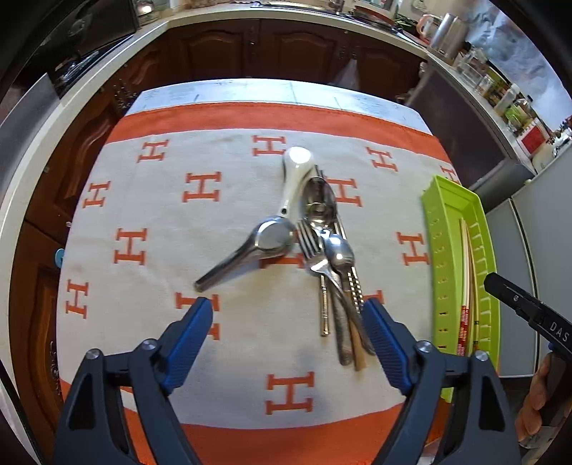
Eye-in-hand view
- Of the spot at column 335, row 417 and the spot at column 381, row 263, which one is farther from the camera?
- the spot at column 381, row 263
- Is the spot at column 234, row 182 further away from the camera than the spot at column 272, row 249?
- yes
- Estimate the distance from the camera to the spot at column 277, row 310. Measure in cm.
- about 20.8 cm
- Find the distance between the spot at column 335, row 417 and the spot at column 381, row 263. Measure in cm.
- about 18.1 cm
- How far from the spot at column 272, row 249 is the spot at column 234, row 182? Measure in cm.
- about 10.4 cm
